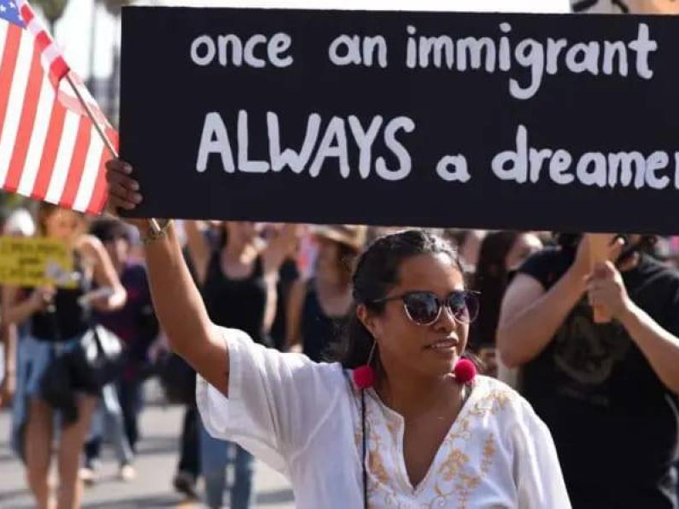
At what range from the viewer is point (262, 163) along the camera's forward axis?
4.14 meters

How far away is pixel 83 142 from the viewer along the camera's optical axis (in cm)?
490

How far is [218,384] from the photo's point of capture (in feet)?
14.0

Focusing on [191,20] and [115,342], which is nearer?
[191,20]

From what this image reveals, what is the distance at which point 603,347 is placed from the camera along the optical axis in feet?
19.0

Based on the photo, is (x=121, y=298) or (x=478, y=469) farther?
(x=121, y=298)

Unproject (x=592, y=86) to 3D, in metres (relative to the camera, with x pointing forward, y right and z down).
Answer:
(4.12, 0.52, -0.35)

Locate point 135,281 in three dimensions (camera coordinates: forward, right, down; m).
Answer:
(15.73, -1.61, 0.21)

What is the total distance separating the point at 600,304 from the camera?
5399 millimetres

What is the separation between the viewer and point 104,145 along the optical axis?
443 cm

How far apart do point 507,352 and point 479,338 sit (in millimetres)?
1465

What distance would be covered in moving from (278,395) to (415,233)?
1.57 feet

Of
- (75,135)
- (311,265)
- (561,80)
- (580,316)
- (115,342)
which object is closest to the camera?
(561,80)

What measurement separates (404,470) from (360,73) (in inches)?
32.7

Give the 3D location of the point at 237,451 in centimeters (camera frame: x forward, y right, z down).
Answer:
(992, -51, 98)

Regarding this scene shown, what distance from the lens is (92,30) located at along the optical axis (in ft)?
24.7

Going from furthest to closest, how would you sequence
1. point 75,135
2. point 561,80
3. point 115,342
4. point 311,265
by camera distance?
1. point 311,265
2. point 115,342
3. point 75,135
4. point 561,80

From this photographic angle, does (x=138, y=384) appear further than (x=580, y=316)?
Yes

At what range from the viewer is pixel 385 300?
4.32 metres

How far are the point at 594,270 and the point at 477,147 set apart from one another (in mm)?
1393

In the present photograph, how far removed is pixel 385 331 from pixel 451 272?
0.19 meters

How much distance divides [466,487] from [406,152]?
703 mm

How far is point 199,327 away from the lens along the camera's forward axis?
423 centimetres
